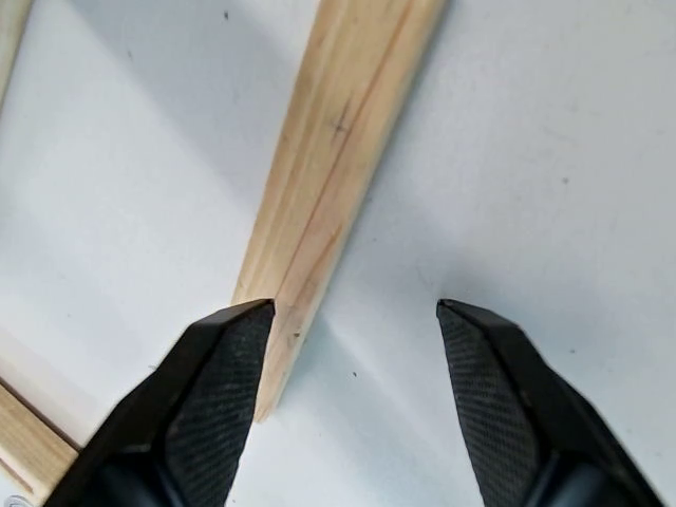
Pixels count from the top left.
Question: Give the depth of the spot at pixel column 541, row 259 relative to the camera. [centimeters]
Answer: approximately 8.7 cm

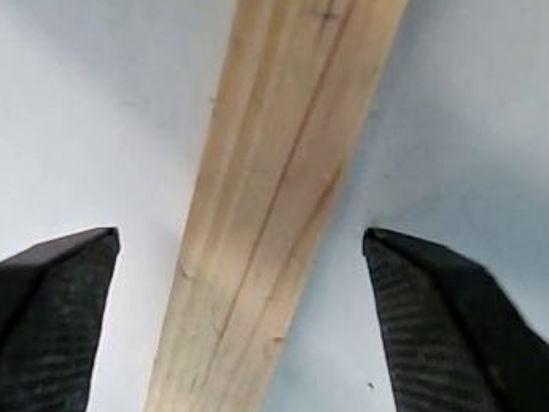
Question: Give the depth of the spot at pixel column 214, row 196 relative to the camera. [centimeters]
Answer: approximately 9.3 cm

